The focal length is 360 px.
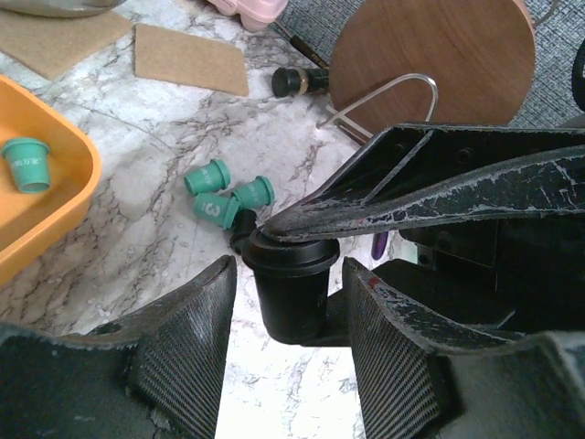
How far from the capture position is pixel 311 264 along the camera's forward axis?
0.124 m

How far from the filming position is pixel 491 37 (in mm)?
392

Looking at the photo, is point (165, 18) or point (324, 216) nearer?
point (324, 216)

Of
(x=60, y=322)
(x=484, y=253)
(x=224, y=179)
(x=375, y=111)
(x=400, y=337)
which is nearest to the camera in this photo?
(x=400, y=337)

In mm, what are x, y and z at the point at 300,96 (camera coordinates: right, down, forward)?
(12, -194, 557)

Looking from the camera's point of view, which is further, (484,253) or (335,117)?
(335,117)

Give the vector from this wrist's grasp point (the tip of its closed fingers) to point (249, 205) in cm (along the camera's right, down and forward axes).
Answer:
(-4.2, -3.5, 24.9)

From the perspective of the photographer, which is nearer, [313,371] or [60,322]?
[60,322]

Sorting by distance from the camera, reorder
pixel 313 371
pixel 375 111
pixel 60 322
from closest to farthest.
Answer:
1. pixel 60 322
2. pixel 313 371
3. pixel 375 111

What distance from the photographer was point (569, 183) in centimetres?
10.8

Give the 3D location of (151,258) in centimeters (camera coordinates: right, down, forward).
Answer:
(-13.6, 3.6, 34.5)

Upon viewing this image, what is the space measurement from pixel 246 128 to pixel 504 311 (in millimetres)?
402

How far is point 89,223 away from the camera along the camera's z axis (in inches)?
13.26

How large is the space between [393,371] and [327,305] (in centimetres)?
8.3

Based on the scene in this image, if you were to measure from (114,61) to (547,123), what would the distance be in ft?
2.176

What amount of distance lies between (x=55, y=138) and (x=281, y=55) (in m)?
0.391

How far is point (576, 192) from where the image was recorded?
108 mm

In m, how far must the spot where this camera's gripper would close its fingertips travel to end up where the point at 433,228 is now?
0.081

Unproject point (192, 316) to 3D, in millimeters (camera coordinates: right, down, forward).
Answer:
(-25, 24, 91)

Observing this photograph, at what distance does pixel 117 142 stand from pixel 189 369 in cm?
36.6

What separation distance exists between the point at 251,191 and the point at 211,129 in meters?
0.116

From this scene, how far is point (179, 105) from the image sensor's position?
0.450 metres

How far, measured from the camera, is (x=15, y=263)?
0.873 ft

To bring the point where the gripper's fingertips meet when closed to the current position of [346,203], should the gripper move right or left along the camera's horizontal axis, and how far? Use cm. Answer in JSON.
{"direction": "right", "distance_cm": 2.7}

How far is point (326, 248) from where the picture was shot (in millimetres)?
129

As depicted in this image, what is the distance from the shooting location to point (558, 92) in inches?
21.77

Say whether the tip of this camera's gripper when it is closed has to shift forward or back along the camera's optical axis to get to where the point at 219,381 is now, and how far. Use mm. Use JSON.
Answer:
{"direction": "back", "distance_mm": 28}
